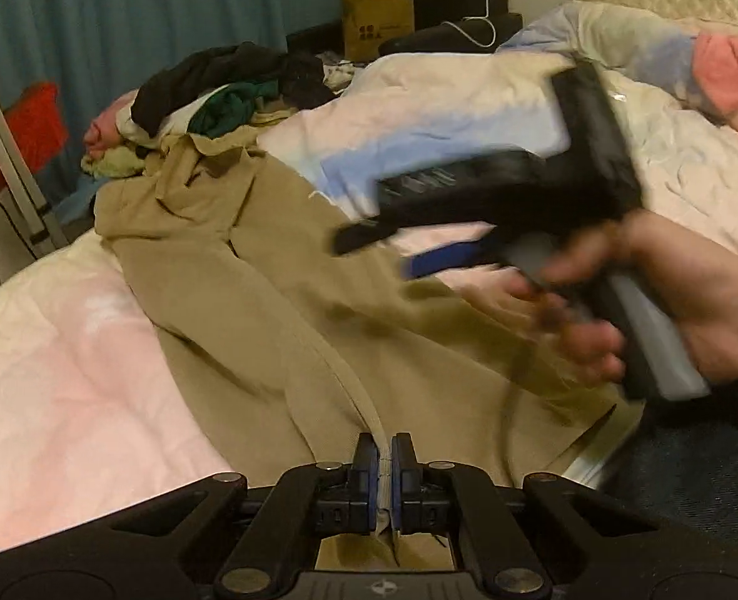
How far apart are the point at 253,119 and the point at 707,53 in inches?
47.14

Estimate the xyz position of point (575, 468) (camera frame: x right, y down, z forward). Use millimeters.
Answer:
(133, 108, 264)

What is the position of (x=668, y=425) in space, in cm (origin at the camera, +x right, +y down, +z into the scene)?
(20.5, 8.3, 26.0)

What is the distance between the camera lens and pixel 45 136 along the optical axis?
3.150ft

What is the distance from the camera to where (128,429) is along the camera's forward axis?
1.137 feet

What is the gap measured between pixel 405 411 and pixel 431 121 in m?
0.546

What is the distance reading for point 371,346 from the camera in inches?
13.90

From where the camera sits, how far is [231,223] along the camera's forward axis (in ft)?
1.671

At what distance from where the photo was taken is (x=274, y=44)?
162.3cm

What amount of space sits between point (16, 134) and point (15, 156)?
0.639 feet

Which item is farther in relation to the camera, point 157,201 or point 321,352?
point 157,201

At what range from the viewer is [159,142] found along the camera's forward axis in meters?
1.198

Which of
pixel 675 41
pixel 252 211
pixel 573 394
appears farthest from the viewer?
pixel 675 41

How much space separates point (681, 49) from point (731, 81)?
13.1 centimetres

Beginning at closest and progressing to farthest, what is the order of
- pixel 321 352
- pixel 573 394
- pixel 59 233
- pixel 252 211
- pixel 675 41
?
pixel 573 394 < pixel 321 352 < pixel 252 211 < pixel 675 41 < pixel 59 233

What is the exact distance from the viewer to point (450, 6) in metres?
1.567

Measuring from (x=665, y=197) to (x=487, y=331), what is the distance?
39.1 centimetres

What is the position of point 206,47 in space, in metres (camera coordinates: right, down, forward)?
(-0.612, -0.948, 1.475)

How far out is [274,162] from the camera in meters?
0.610

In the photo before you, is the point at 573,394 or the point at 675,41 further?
the point at 675,41

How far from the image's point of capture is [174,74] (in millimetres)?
1134

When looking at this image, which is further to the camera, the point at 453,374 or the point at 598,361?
the point at 453,374

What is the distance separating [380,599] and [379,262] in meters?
0.387
